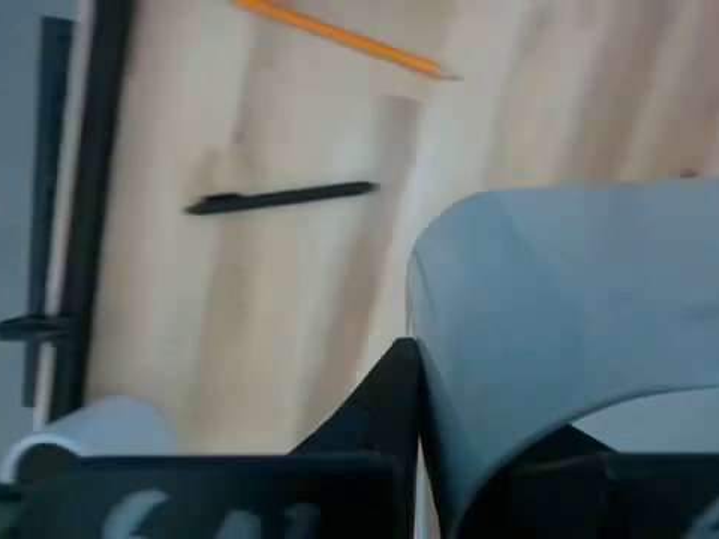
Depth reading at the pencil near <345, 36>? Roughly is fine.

0.32 m

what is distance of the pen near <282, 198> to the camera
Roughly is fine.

0.35 m

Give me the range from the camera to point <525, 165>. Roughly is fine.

0.31 m

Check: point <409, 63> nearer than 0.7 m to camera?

yep

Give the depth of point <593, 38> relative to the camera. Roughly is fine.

0.29 m

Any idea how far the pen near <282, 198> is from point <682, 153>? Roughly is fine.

0.26 m

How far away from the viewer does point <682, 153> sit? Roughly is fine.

0.29 m

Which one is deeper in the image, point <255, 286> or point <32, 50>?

point <32, 50>

